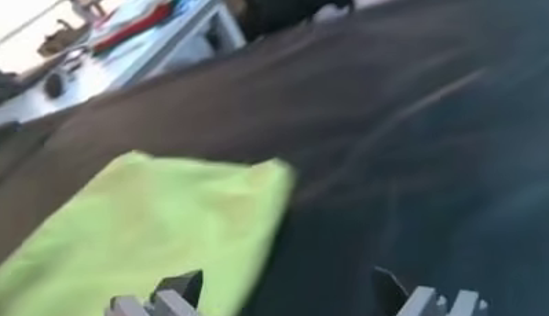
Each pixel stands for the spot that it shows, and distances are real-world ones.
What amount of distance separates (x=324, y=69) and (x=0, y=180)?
0.624 m

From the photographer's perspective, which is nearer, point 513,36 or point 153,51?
point 513,36

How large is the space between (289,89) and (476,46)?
0.192 m

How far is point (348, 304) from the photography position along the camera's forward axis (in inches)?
10.06

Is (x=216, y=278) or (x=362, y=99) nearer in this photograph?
(x=216, y=278)

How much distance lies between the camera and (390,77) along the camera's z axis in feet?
1.374

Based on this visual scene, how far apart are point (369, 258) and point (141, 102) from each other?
54.8 cm

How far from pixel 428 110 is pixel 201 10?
0.992 metres

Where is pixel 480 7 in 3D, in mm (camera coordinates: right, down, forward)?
(196, -143, 436)

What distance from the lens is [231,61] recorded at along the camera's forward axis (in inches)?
26.08

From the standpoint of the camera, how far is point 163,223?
0.379m

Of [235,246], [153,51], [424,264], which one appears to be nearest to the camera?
[424,264]

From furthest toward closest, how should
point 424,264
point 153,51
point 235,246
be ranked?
point 153,51 → point 235,246 → point 424,264

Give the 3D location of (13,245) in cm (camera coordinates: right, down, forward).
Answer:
(-32.4, 10.8, 55.0)

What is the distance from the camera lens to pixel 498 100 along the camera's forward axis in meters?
0.324

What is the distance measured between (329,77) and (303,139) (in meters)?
0.100

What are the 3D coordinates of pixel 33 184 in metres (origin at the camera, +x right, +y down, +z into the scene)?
(-0.368, 0.041, 0.683)

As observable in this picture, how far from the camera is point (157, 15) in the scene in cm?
115.7

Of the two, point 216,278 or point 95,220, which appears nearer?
point 216,278

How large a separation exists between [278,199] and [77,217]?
8.41 inches

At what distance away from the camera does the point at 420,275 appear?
24.8 centimetres

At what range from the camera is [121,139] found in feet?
2.100

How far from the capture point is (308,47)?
0.565m
